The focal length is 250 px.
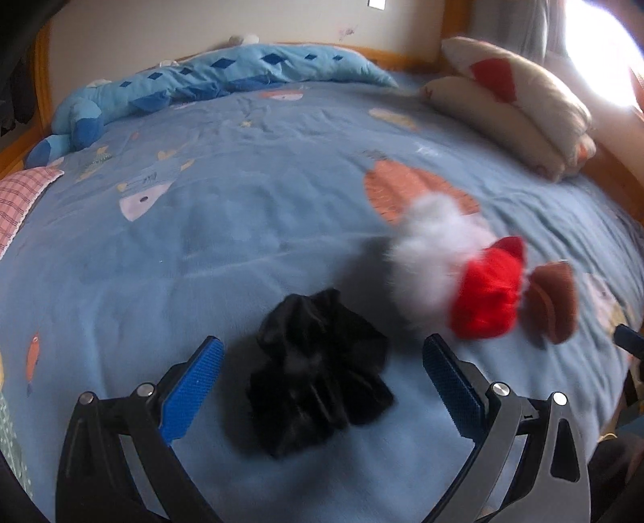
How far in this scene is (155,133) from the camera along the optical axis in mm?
428

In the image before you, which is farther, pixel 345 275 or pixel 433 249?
pixel 345 275

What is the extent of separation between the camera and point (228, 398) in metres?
0.110

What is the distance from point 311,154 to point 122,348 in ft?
0.986

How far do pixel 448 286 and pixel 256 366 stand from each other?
10.5 centimetres

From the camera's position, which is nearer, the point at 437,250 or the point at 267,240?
the point at 437,250

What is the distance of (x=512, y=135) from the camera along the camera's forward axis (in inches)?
17.03

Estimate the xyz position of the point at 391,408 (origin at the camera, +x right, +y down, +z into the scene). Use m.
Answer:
(0.036, 0.074, 0.112)

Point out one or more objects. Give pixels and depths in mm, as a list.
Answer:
- black scrunchie (318, 378): 97 mm
- bed (201, 250): 182 mm

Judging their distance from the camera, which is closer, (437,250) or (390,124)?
(437,250)

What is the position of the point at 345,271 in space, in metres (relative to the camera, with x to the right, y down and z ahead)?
(0.015, 0.002, 0.173)

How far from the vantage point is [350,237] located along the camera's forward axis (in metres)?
0.198

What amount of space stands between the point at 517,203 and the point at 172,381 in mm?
404

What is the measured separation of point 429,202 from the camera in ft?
0.473

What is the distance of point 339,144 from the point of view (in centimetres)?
33.6

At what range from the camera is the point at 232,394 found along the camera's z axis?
0.111m

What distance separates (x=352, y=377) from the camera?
0.326 feet

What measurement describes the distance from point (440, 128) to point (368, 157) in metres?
0.362
